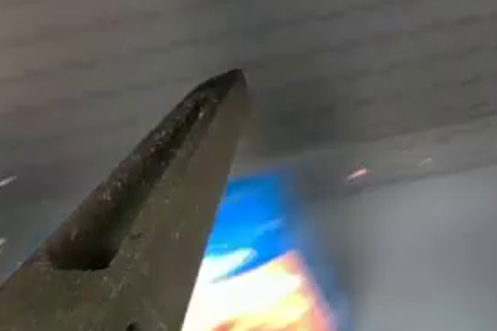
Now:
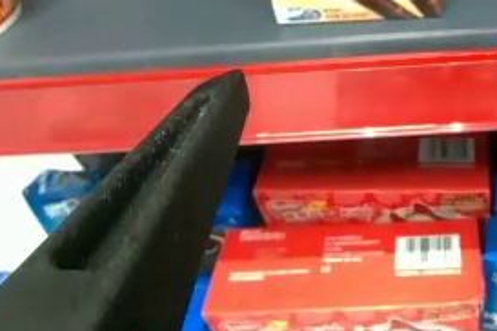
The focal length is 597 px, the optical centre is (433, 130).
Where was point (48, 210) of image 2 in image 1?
out of view
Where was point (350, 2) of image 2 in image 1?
out of view
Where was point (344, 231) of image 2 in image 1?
out of view
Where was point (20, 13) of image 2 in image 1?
out of view
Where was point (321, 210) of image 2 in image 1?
out of view
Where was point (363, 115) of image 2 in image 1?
out of view
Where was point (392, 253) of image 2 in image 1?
out of view
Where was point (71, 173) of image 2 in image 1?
out of view
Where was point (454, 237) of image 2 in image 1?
out of view
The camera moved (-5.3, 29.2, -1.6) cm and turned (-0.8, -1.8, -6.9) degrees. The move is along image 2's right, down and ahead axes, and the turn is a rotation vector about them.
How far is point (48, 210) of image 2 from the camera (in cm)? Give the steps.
In image 1: out of view, so can't triangulate
Depth by eye ~ 65.4 cm
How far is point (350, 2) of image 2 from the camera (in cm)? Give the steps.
In image 1: out of view, so can't triangulate
Depth by eye ~ 29.7 cm
